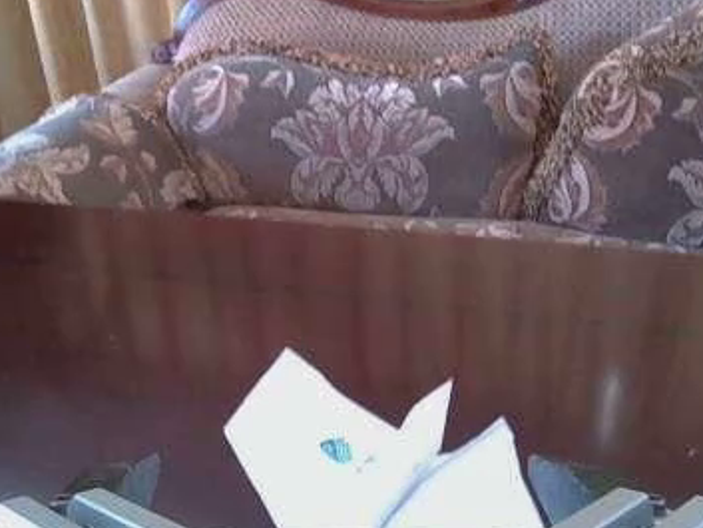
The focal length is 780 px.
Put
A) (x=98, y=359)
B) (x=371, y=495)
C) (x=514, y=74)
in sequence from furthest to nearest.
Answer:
(x=514, y=74), (x=98, y=359), (x=371, y=495)

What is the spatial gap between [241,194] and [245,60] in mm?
241

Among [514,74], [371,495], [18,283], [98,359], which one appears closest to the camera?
[371,495]

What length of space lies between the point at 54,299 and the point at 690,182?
3.433ft

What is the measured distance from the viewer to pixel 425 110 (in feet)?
4.410

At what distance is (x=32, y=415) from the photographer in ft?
0.996

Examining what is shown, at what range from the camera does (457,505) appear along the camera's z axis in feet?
0.826

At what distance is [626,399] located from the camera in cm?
29.2

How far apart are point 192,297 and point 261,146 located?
1048 millimetres

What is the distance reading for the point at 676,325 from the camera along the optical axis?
0.332 m

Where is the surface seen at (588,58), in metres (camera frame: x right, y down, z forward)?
(0.412, -0.358, 1.395)

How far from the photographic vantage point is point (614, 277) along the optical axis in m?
0.370

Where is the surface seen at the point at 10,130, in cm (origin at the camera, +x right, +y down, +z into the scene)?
(-114.9, -45.0, 257.5)

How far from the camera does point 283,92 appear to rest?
1388 millimetres

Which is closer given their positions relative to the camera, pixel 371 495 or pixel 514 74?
pixel 371 495

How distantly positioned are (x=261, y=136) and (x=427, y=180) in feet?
0.999

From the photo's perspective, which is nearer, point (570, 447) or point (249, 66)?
point (570, 447)

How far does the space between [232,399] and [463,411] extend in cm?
9.0

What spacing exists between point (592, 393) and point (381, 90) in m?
1.132

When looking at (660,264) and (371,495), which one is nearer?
(371,495)

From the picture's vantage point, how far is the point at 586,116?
1.250m

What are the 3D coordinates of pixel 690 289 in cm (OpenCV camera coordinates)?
(15.1, 1.2, 35.5)

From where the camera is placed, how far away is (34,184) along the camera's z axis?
1188 mm
